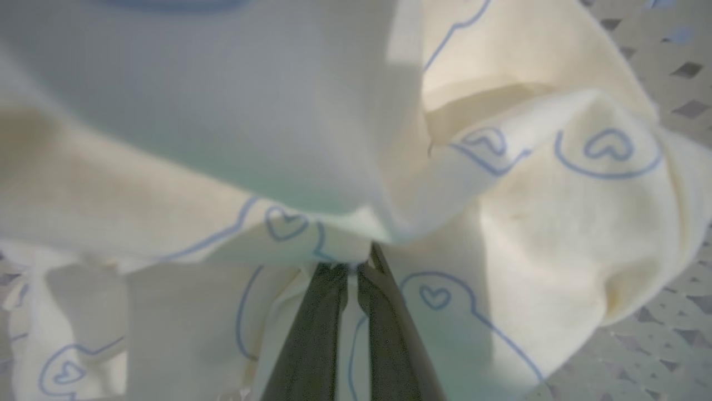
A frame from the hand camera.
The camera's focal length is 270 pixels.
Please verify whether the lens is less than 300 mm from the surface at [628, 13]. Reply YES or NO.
YES
